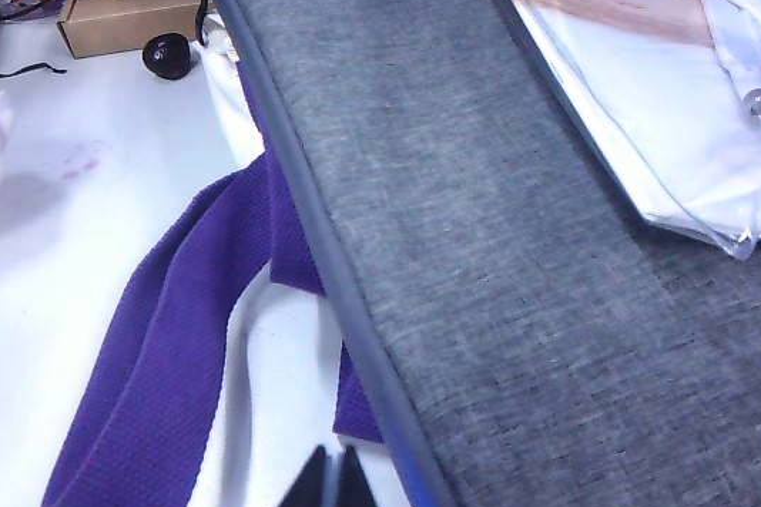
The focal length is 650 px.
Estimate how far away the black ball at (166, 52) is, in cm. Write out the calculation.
Real span ≈ 2.9 cm
Opposite edges: (166, 33), (166, 79)
Span in the image = 79 − 33 = 46 px
Depth = focal length × real span / span in the image = 650 × 2.9 / 46 = 41.0 cm
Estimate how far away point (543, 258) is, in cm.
17.0
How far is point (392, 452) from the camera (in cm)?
14.6
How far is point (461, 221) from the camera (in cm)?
18.2
